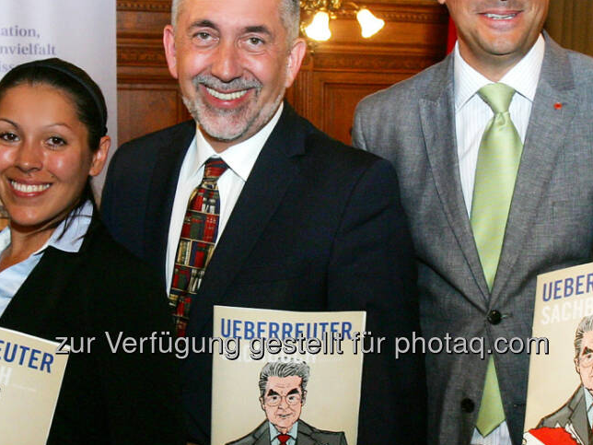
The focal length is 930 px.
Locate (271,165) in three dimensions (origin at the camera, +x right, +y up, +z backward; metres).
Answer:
(-0.05, 0.10, -1.70)

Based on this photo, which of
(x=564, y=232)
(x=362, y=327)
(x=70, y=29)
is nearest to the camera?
(x=362, y=327)

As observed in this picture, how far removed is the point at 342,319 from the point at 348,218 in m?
0.21

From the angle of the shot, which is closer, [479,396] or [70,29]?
[479,396]

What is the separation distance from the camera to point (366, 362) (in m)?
1.60

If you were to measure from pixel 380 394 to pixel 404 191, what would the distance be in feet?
1.69

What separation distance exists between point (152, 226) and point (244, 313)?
0.38 metres

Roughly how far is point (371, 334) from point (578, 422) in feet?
1.27

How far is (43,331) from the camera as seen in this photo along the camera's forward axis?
147cm

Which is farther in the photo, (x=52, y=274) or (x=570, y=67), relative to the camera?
(x=570, y=67)

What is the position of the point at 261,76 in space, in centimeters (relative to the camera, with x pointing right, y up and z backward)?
(-7, 27, -176)

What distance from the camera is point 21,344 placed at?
1372mm

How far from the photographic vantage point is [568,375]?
1.38 metres

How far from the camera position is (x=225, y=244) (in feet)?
5.40

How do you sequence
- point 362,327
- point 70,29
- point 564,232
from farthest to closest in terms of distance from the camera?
point 70,29 → point 564,232 → point 362,327

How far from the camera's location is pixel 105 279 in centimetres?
151

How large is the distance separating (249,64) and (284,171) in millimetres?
219

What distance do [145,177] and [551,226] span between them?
80cm

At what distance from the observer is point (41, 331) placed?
1.47m

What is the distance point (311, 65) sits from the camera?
20.8ft

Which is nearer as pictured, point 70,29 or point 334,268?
point 334,268

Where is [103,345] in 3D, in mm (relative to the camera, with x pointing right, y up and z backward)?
(-306, -195, -1472)

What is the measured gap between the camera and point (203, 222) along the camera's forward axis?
1.72m
